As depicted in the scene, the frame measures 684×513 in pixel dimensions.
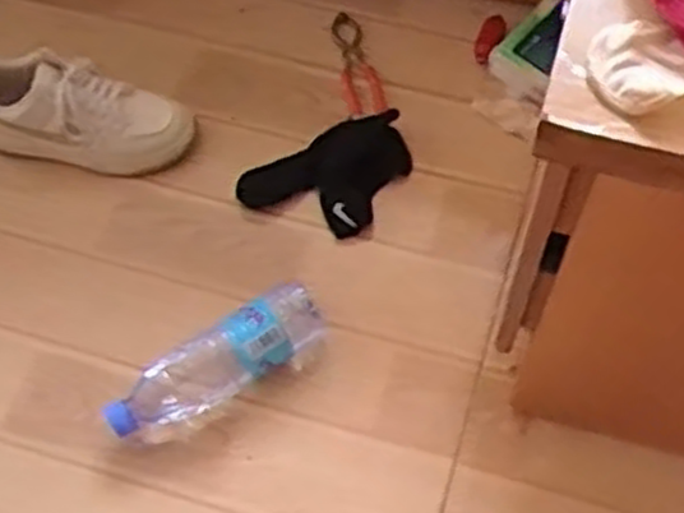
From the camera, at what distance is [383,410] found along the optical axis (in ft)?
3.02

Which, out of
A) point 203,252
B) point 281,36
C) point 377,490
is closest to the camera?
point 377,490

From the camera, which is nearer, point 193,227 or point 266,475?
point 266,475

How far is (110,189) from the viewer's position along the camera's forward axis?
108.0 centimetres

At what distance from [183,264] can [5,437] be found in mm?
248

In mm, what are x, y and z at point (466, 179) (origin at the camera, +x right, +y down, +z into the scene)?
(137, -85, 1050)

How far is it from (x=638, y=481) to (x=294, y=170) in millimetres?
487

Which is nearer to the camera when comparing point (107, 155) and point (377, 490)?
point (377, 490)

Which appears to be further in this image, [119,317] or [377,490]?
[119,317]

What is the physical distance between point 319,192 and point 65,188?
293 millimetres

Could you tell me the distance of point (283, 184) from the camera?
1065mm

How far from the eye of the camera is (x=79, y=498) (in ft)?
2.90

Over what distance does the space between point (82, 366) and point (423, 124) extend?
448 millimetres

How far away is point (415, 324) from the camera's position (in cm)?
97.6

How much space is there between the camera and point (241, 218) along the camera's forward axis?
104.5 cm

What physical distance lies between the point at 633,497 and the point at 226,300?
45.7 cm

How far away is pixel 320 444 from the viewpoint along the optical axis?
0.90 m

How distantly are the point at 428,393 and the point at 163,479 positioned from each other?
0.861 ft

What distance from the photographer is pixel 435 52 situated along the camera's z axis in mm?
1249

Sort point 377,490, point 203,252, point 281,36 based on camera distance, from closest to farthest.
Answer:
point 377,490, point 203,252, point 281,36

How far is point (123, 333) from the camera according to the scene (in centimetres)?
104.3

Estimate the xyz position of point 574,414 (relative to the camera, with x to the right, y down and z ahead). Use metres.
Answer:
(0.218, 0.148, 0.888)

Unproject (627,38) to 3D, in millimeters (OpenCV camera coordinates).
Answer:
(154, -118, 512)
